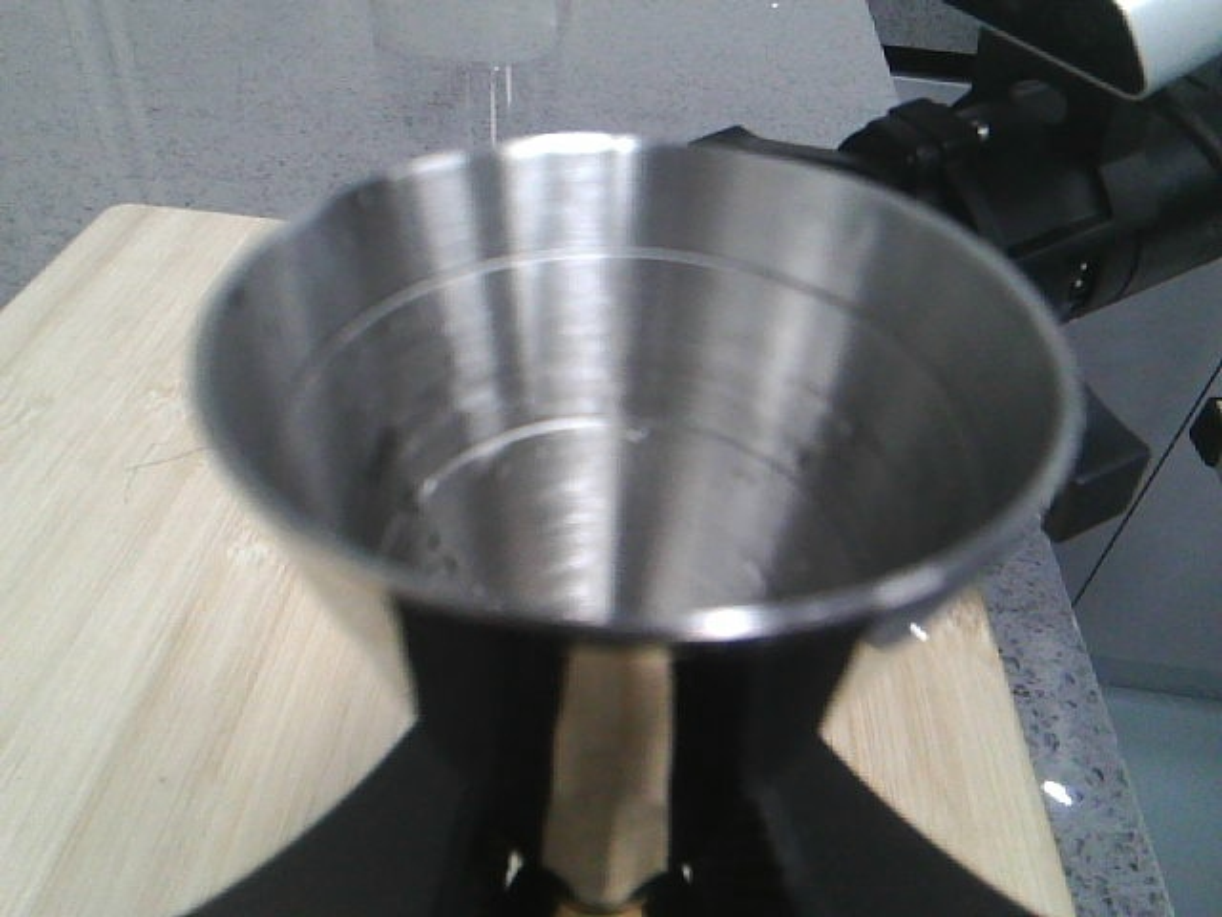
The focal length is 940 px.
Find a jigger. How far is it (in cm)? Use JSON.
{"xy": [617, 425], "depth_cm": 11.2}
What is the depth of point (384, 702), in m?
0.196
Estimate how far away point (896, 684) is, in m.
0.206
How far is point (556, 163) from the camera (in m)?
0.092
